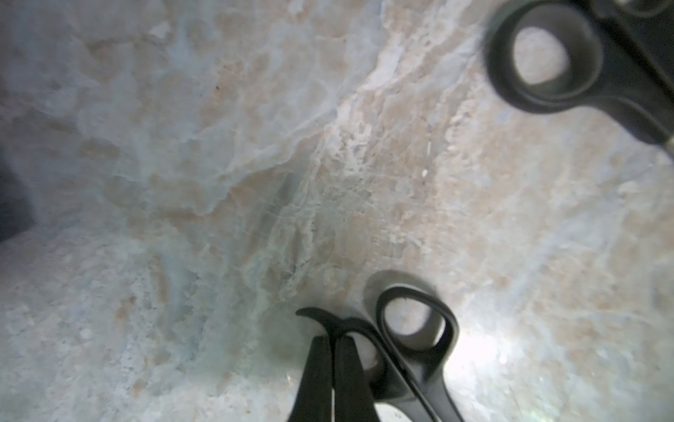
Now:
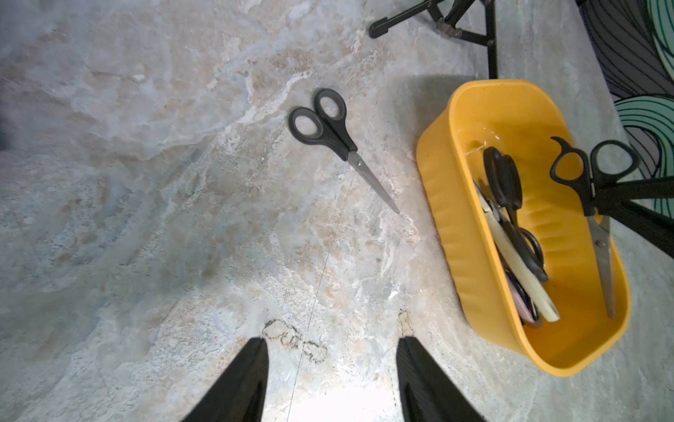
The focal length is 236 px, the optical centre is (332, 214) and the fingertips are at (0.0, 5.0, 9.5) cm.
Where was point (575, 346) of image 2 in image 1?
out of view
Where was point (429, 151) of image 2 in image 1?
out of view
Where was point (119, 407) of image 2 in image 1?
out of view
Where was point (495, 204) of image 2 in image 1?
out of view
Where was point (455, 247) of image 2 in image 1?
out of view
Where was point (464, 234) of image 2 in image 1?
out of view
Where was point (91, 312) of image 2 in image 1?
out of view
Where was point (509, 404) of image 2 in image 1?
out of view
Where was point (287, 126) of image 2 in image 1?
[482, 71]
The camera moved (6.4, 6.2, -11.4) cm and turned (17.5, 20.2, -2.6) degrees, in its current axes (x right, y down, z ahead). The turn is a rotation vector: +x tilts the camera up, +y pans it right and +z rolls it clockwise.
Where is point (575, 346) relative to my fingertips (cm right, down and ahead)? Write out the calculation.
Match in image 1: out of view, so can't triangulate
Depth by eye ≈ 20.9 cm
Right of the camera ≈ 21.6 cm
Down from the camera ≈ 10.9 cm
From the fingertips = (right, down, depth) - fingertips = (21.6, 10.9, 20.9) - (0.0, 5.0, 9.5) = (21.6, 5.9, 11.4) cm
Between the fingers? no
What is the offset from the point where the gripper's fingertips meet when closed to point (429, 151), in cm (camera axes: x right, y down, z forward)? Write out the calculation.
Match in image 1: out of view, so can't triangulate
Depth by eye ≈ 23.1 cm
Right of the camera ≈ 9.5 cm
Down from the camera ≈ -5.8 cm
From the fingertips = (right, down, depth) - fingertips = (9.5, -5.8, 23.1) - (0.0, 5.0, 9.5) = (9.5, -10.8, 13.6) cm
Between the fingers? no
